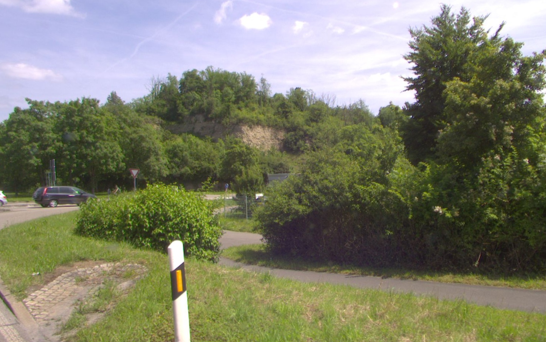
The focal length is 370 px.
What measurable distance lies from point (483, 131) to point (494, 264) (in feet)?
12.6

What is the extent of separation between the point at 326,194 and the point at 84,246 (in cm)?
877

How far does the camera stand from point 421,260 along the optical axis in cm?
1172

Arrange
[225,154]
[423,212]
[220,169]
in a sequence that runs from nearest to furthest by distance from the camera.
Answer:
[423,212] → [220,169] → [225,154]

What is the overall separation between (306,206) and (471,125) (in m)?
6.51

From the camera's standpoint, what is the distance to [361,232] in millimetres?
13116

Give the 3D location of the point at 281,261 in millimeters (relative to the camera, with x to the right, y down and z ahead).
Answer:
(379, 3503, 14743)

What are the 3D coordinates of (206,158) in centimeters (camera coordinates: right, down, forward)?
(-1400, -244, 8069)

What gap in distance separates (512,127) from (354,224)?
590 centimetres

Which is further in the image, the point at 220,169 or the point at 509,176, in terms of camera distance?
the point at 220,169

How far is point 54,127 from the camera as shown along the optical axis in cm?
5133

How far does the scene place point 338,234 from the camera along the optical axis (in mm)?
13680

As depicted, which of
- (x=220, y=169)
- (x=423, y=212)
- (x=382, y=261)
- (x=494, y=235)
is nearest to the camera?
(x=494, y=235)

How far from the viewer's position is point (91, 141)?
165 ft

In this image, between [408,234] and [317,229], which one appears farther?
[317,229]

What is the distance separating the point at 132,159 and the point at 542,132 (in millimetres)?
66059

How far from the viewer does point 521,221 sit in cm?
973

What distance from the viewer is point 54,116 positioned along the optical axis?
53.7 metres

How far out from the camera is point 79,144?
5647cm

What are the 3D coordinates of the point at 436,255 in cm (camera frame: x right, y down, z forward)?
(515, 255, 1119)

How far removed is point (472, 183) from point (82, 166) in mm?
61681

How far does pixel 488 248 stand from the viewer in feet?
33.3
